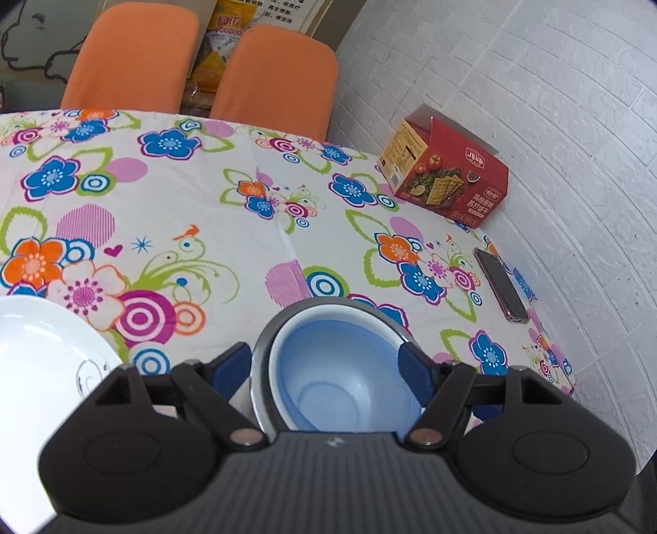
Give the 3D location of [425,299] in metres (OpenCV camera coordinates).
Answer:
(0.107, 0.033, 0.370)

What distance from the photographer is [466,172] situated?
50.1 cm

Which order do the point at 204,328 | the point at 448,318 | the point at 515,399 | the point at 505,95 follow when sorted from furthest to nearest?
the point at 505,95
the point at 448,318
the point at 204,328
the point at 515,399

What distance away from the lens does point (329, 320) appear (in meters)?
0.218

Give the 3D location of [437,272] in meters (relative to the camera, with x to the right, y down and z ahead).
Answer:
(0.141, -0.001, 0.425)

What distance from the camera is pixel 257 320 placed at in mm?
243

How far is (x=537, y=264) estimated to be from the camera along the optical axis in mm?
525

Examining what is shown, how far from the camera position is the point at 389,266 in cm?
37.9

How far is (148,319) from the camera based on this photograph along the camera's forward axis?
19.4cm

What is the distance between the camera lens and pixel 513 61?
50.9 cm

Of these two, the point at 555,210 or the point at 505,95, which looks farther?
the point at 505,95

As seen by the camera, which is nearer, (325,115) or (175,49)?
(175,49)

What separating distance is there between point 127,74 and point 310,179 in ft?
2.170

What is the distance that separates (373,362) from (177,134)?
0.390 meters

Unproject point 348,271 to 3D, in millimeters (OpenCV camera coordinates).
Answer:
(11, -2, 337)

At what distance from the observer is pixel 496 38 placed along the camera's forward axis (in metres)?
0.531

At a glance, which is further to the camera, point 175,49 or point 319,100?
point 319,100

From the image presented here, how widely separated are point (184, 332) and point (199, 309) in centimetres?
2.5

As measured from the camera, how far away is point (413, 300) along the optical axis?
35.8 centimetres

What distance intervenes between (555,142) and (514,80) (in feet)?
0.635

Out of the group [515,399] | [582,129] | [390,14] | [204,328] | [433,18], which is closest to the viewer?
[515,399]

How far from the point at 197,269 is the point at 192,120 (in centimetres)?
30.0

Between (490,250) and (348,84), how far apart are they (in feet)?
2.941
